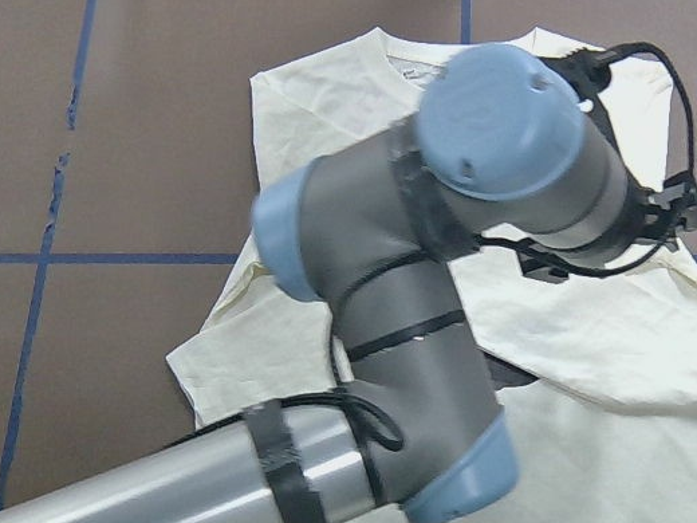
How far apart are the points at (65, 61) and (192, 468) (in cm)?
67.9
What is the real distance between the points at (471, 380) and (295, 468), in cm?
10.7
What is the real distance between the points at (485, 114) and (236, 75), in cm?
60.7
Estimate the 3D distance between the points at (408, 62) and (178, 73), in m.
0.239
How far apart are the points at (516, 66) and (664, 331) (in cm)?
45.0
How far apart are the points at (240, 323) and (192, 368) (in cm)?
5.9
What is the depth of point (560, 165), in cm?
48.2
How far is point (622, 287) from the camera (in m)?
0.885
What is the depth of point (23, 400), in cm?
84.5
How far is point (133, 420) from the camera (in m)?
0.837
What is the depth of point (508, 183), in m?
0.470
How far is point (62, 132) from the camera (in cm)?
94.0
